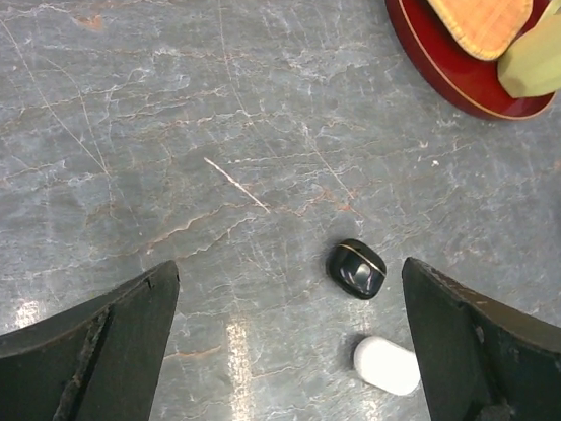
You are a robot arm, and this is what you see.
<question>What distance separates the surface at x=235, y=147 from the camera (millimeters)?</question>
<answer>340 millimeters</answer>
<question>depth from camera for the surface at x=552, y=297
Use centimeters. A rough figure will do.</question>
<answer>47 centimeters</answer>
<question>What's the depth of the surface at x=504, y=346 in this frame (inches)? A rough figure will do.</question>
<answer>3 inches</answer>
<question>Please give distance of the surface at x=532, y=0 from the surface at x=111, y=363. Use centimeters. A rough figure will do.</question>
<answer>65 centimeters</answer>
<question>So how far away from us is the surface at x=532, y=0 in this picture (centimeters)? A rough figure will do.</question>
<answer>52 centimeters</answer>
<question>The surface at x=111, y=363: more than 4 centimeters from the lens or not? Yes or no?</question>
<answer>Yes</answer>
